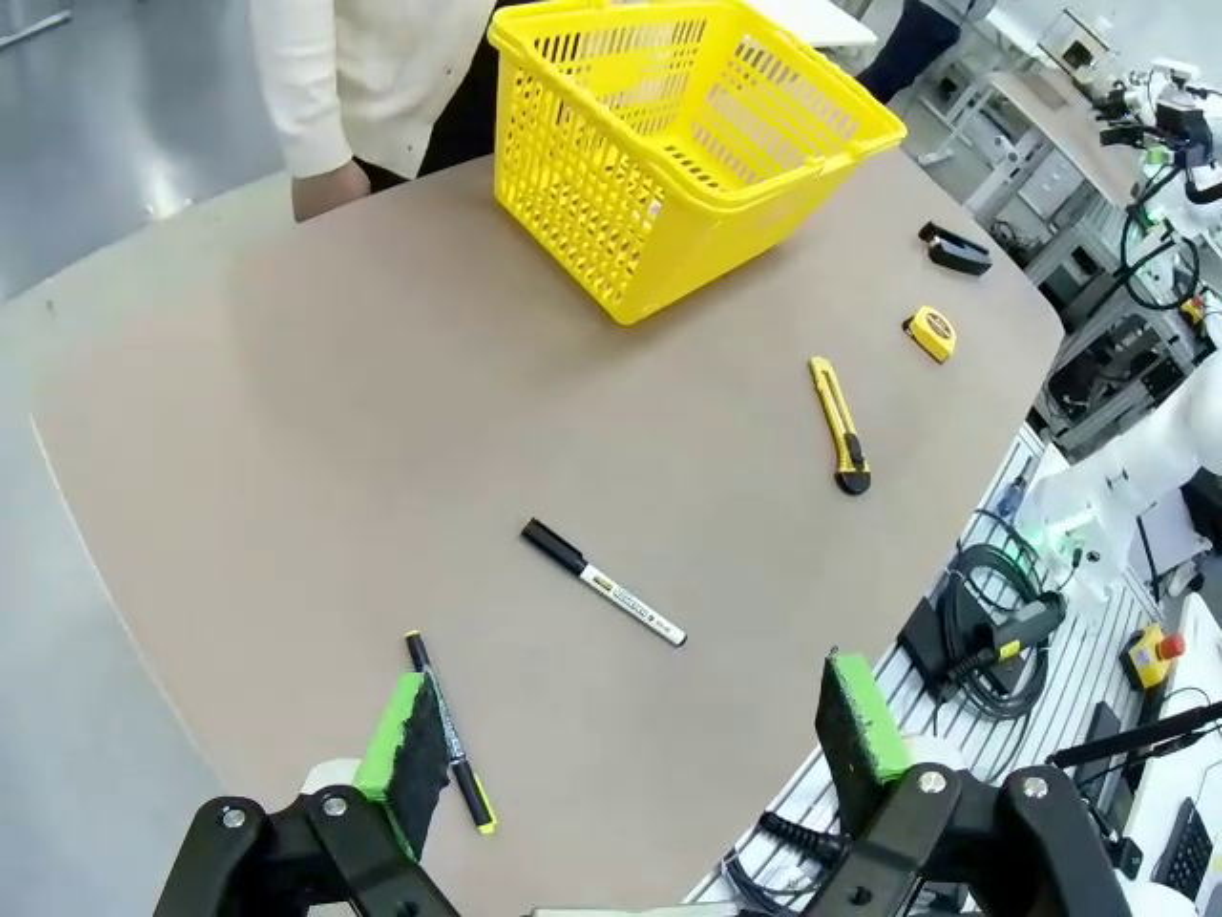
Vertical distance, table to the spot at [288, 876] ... 32.0 centimetres
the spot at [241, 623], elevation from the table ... 0.0 centimetres
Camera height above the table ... 43.7 centimetres
